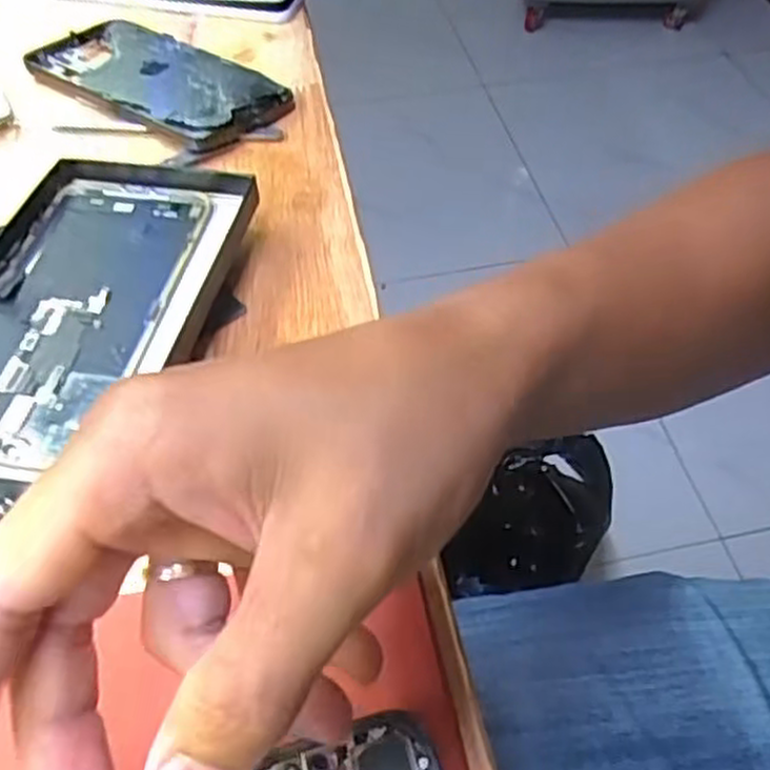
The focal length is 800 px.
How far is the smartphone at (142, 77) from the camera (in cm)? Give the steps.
Edge pixels: (23, 59), (292, 108)
True size across the line of sight ≈ 15.9 cm
Apparent size = sqrt((292 - 23)^2 + (108 - 59)^2) = 273 px
Depth = focal length * true size / apparent size = 800 * 15.9 / 273 = 46.6 cm
